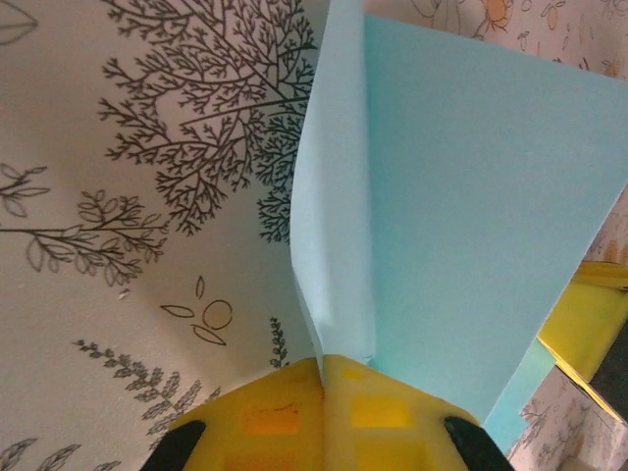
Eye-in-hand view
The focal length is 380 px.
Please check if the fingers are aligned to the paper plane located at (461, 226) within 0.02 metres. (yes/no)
no
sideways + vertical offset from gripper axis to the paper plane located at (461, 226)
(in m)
right: 0.033 metres / up: 0.034 metres
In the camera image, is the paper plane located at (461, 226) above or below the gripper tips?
above
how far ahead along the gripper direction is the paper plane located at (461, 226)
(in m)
0.014 metres
